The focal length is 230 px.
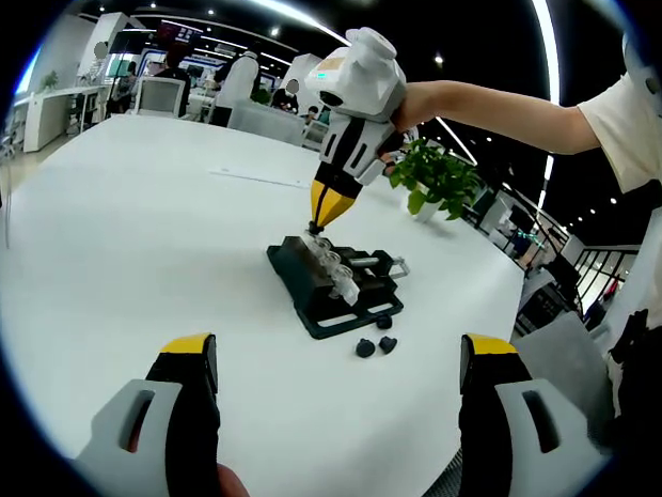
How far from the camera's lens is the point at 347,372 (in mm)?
186

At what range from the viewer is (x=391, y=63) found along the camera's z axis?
12.9 centimetres

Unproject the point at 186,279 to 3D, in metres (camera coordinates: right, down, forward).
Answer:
(-0.144, 0.032, 0.190)

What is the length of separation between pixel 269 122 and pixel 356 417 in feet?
4.754

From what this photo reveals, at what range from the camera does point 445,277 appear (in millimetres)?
472

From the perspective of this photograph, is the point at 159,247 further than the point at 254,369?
Yes

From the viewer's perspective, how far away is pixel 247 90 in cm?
168.2

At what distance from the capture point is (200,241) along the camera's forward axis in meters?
0.242

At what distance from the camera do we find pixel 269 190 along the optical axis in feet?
1.498

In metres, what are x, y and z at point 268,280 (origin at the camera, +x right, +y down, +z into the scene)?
(-0.070, 0.036, 0.245)

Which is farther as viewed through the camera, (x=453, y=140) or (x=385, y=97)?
(x=453, y=140)

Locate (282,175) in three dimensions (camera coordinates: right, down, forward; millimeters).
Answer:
(-131, -194, 574)

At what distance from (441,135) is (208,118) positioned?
16.126ft

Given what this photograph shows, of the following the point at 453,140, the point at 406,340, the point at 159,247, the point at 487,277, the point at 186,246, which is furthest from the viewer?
the point at 453,140

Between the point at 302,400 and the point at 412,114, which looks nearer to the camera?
the point at 302,400

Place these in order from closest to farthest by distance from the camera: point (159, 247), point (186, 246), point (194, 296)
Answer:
point (194, 296) → point (159, 247) → point (186, 246)

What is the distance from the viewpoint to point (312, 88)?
158 millimetres

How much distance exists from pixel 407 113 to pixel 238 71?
2262 mm

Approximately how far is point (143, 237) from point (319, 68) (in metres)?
0.257

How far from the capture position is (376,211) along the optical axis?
661 mm

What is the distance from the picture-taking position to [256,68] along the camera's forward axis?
161.3 cm

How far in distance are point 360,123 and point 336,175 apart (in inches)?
2.48

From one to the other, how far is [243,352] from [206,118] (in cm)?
259.3
